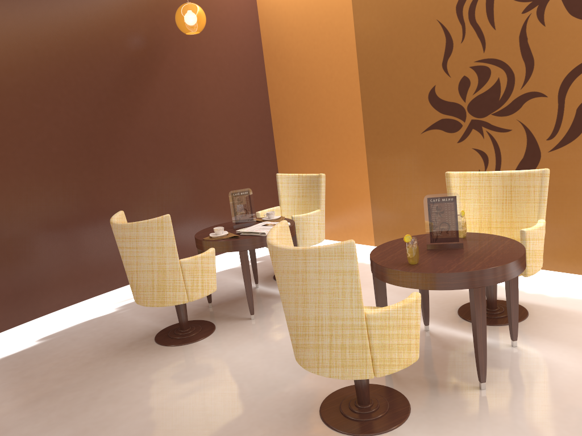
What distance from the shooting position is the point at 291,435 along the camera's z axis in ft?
8.25

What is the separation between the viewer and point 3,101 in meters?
4.23

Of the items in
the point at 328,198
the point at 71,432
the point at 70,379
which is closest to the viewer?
the point at 71,432

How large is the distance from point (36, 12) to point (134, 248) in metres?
2.49

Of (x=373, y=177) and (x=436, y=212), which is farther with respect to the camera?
(x=373, y=177)

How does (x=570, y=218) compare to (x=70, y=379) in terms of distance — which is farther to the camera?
(x=570, y=218)

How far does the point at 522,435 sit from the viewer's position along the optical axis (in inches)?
90.9

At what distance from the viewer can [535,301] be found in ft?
12.3

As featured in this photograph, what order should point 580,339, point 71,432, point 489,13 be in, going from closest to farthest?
point 71,432
point 580,339
point 489,13

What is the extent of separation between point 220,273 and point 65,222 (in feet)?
5.48

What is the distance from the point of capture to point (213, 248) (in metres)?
3.78

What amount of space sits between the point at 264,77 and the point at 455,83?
8.67 ft

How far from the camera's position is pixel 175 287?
3572mm

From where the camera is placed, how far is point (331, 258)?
212cm

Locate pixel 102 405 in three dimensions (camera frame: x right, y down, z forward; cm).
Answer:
(-114, 113, 304)

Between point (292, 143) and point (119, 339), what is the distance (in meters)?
3.16

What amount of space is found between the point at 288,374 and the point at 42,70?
344cm

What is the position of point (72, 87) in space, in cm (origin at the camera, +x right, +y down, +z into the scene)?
(-203, -121, 468)

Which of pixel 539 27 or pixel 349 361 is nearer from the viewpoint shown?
pixel 349 361

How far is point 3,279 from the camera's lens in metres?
4.25

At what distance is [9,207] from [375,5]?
378 cm

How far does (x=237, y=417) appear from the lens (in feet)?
8.97

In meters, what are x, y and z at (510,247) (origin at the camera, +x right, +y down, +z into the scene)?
(1.25, 0.17, 2.87)
